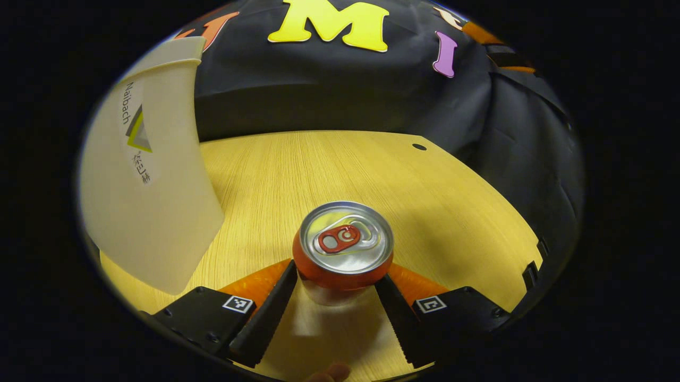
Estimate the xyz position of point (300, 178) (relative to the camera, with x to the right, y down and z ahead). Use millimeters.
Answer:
(-69, -34, 300)

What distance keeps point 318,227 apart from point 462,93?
757 mm

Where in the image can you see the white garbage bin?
(154,201)

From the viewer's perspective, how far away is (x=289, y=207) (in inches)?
9.50

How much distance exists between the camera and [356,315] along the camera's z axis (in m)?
0.129

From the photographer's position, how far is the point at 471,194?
0.341 metres

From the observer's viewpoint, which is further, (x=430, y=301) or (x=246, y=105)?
(x=246, y=105)

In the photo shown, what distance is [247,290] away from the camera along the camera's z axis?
82mm

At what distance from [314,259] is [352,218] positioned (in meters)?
0.034

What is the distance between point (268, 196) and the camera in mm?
253

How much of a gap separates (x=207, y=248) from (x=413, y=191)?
0.361 metres

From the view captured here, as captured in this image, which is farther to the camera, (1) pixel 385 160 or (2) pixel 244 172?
(1) pixel 385 160

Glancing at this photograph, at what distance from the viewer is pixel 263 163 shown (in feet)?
1.073

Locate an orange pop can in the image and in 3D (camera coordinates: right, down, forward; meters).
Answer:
(342, 245), at (0.002, 0.031, 0.086)

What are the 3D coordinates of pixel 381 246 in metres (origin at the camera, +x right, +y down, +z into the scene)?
(0.024, 0.033, 0.089)

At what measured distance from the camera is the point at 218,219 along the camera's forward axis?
0.183 m

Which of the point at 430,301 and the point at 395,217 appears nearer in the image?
the point at 430,301

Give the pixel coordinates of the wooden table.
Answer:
(319, 164)

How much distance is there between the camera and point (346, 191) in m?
0.286

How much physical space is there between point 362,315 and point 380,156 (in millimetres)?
383
